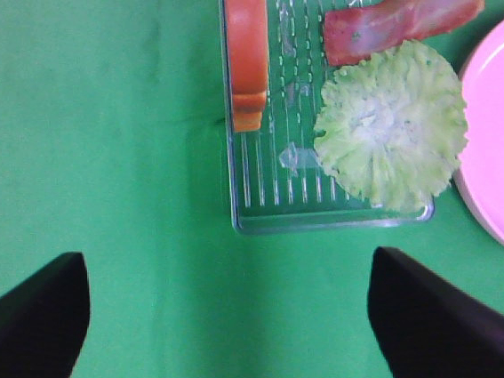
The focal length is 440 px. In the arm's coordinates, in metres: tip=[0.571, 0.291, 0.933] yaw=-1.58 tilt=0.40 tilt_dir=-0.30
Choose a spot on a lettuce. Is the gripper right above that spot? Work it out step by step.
Lettuce: pixel (390, 126)
Spot straight below the gripper: (188, 212)
Error right in the image ≈ 0.143 m
Error up in the image ≈ 0.064 m
Image right, in the arm's axes = (cos(yaw), sin(yaw)) = (cos(-1.58), sin(-1.58)) = (-0.009, -1.000)
Image up, in the arm's axes = (-sin(yaw), cos(yaw)) = (1.000, -0.009)
Move = error right * image right + error up * image up = 0.143 * (-0.009, -1.000) + 0.064 * (1.000, -0.009) = (0.063, -0.144) m
New position = tip + move = (0.571, 0.291) + (0.063, -0.144) = (0.634, 0.147) m
Length of the move = sqrt(0.063^2 + (-0.144)^2) = 0.157 m
Lined up (within 0.02 m)? 0.157 >= 0.02, so no
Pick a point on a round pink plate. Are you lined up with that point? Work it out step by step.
Round pink plate: pixel (484, 175)
Spot straight below the gripper: (188, 212)
Error right in the image ≈ 0.229 m
Error up in the image ≈ 0.030 m
Image right, in the arm's axes = (cos(yaw), sin(yaw)) = (cos(-1.58), sin(-1.58)) = (-0.009, -1.000)
Image up, in the arm's axes = (-sin(yaw), cos(yaw)) = (1.000, -0.009)
Move = error right * image right + error up * image up = 0.229 * (-0.009, -1.000) + 0.030 * (1.000, -0.009) = (0.028, -0.229) m
New position = tip + move = (0.571, 0.291) + (0.028, -0.229) = (0.599, 0.062) m
Length of the move = sqrt(0.028^2 + (-0.229)^2) = 0.231 m
Lined up (within 0.02 m)? 0.231 >= 0.02, so no
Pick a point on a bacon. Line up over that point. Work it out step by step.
Bacon: pixel (434, 3)
Spot straight below the gripper: (188, 212)
Error right in the image ≈ 0.151 m
Error up in the image ≈ 0.139 m
Image right, in the arm's axes = (cos(yaw), sin(yaw)) = (cos(-1.58), sin(-1.58)) = (-0.009, -1.000)
Image up, in the arm's axes = (-sin(yaw), cos(yaw)) = (1.000, -0.009)
Move = error right * image right + error up * image up = 0.151 * (-0.009, -1.000) + 0.139 * (1.000, -0.009) = (0.138, -0.152) m
New position = tip + move = (0.571, 0.291) + (0.138, -0.152) = (0.709, 0.139) m
Length of the move = sqrt(0.138^2 + (-0.152)^2) = 0.205 m
Lined up already (within 0.02 m)? 0.205 >= 0.02, so no
